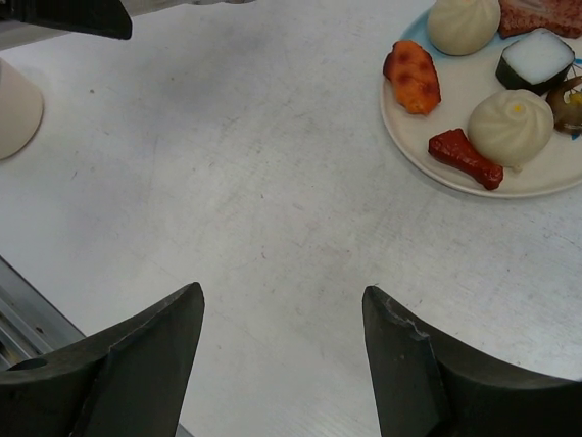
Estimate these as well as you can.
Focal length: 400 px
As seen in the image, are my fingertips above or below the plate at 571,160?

Below.

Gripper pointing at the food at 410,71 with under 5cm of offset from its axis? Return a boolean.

False

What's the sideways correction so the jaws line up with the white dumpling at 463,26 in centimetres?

14.1cm right.

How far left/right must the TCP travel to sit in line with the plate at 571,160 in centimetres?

21.6cm right.

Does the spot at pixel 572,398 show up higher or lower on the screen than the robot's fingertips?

Lower.

